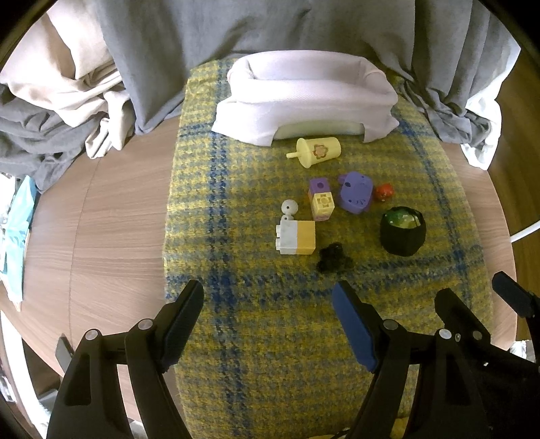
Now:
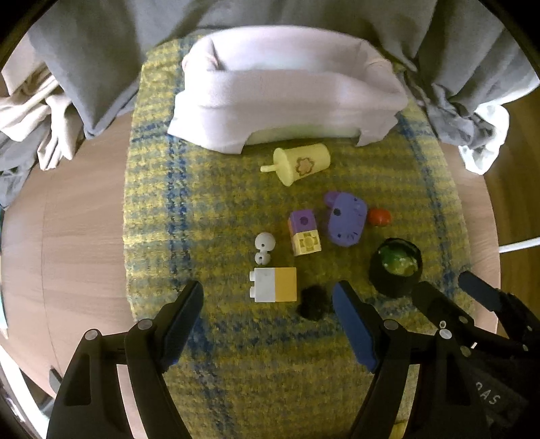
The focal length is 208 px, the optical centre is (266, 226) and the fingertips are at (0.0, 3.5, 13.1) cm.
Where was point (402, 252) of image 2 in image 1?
[404, 212]
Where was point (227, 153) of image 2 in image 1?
[260, 145]
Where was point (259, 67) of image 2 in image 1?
[284, 79]
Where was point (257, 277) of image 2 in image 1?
[282, 228]
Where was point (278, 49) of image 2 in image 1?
[298, 66]
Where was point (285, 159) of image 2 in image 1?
[305, 146]
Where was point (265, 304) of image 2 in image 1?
[288, 259]
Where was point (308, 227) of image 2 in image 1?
[323, 190]
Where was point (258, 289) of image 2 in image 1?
[282, 239]
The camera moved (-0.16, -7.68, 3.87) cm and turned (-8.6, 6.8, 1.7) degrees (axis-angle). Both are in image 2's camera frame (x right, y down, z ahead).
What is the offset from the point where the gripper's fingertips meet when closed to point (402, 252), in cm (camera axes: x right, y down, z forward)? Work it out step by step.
Same point in image 1: (404, 212)
Lens distortion: too large to triangulate
Depth by eye ≈ 16.4 cm
Right of the camera ≈ 12.8 cm
Down from the camera ≈ 2.4 cm
Offset = (right, down, depth) − fingertips = (12.8, 2.4, 16.4) − (0.0, 3.5, 13.1) = (12.8, -1.1, 3.3) cm
Is that point where the fingertips would close? no
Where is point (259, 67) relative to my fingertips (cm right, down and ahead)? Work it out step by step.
Same point in image 1: (284, 79)
Lens distortion: too large to triangulate
Depth by eye ≈ 19.4 cm
Right of the camera ≈ -0.8 cm
Down from the camera ≈ -19.1 cm
Offset = (right, down, depth) − fingertips = (-0.8, -19.1, 19.4) − (0.0, 3.5, 13.1) = (-0.8, -22.6, 6.3) cm
Is that point where the fingertips would close? no
